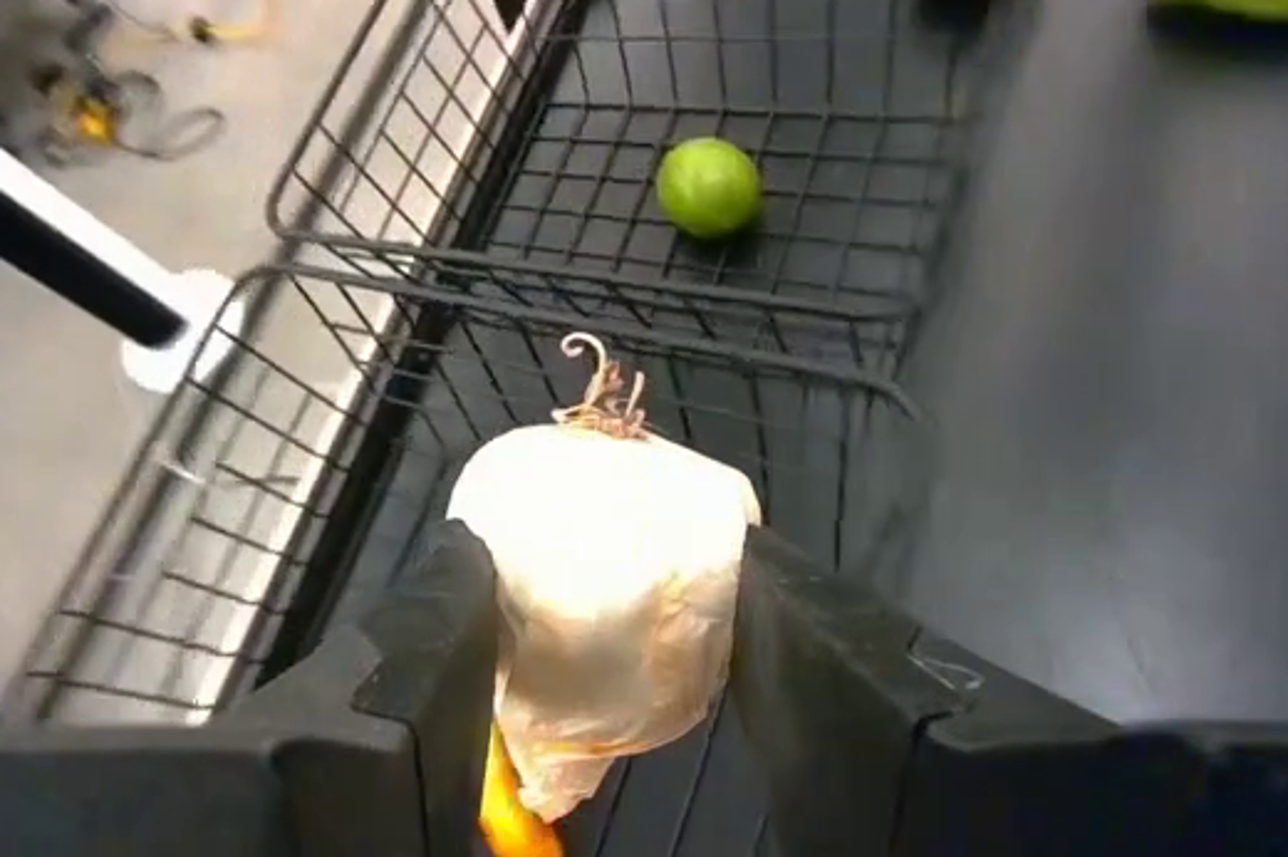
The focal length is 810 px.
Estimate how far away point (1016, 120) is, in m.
0.38
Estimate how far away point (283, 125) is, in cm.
217.6
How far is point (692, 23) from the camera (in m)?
0.48
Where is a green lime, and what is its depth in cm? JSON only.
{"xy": [707, 184], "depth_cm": 37.9}
